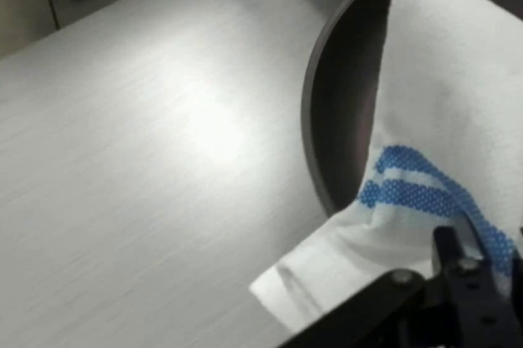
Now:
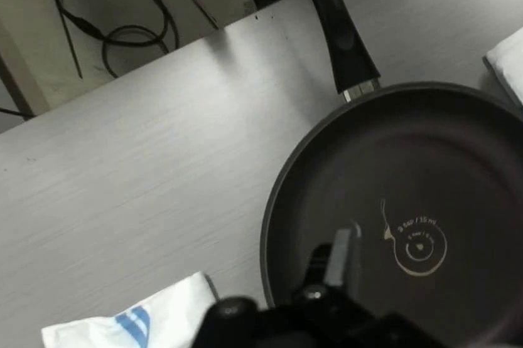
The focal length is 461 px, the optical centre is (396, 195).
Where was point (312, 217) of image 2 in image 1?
[357, 123]
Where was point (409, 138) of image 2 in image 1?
hidden
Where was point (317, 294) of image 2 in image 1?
on the gripper
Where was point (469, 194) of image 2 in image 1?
out of view
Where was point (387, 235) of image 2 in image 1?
hidden
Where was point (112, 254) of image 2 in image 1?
[96, 210]
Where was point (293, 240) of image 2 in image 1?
[337, 143]
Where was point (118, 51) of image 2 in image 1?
hidden
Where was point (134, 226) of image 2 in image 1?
[126, 170]
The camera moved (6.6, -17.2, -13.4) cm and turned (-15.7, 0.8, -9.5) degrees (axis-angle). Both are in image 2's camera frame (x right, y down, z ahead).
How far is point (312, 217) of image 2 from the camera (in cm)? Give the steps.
Same point in image 1: (357, 123)
Lens distortion: small
Corrected for the turn = (357, 123) rotated by (15.7, -0.8, 9.5) degrees = (371, -22)
Shift in y = -22 - 217 = -239 px
Pixels from centre = -22 - 195 = -217 px
Depth = (focal length * move down - pixels from centre * move ahead) / shift = (461 * (-17.2) - (-217) * (-13.4)) / (-239) = (-7929.2 - 2907.8) / (-239) = -10837 / (-239) = 45.3 cm
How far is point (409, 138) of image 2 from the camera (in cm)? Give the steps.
Same point in image 1: hidden, so can't triangulate
Depth ~ 47.3 cm
